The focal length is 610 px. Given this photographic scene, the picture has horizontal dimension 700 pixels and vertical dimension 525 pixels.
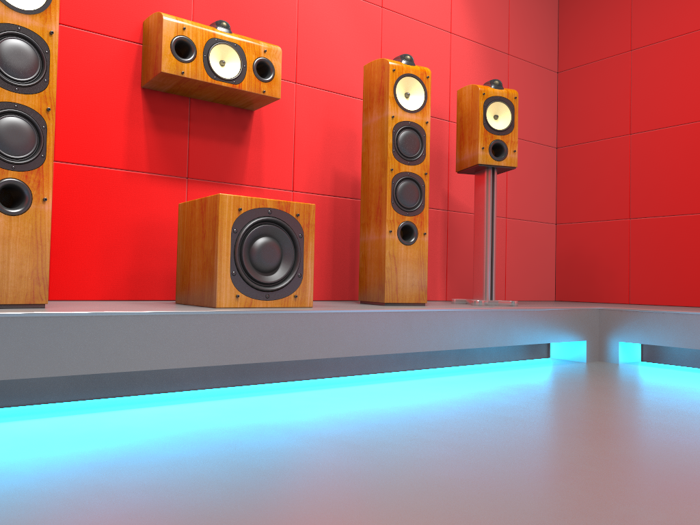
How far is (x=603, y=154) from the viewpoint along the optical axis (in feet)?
12.2

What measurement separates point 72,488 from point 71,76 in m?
1.72

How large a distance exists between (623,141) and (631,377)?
181cm

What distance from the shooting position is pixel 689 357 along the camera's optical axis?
2.69m

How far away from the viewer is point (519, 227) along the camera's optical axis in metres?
3.74

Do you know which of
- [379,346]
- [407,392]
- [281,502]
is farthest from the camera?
[379,346]

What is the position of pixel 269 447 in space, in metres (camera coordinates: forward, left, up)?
(1.24, 0.16, -0.38)

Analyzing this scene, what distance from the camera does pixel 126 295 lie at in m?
2.32

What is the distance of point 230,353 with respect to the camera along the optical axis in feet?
5.63

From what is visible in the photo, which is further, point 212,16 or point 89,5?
point 212,16

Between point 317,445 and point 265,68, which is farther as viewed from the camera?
point 265,68

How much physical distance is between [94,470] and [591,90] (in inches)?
144

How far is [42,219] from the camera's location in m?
1.66

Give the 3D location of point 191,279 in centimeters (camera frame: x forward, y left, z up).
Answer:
(205, 53, -6)

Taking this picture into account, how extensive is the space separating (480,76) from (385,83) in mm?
1275

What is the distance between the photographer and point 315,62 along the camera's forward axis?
2851mm

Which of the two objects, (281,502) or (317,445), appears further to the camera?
(317,445)

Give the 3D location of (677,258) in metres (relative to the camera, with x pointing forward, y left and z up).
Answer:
(3.33, -1.80, 0.02)

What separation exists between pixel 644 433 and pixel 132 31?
7.25ft

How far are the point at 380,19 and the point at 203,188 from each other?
1.34 metres

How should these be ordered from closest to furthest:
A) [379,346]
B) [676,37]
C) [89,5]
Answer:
[379,346]
[89,5]
[676,37]

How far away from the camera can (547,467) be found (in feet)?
3.75

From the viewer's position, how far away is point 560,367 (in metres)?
2.58
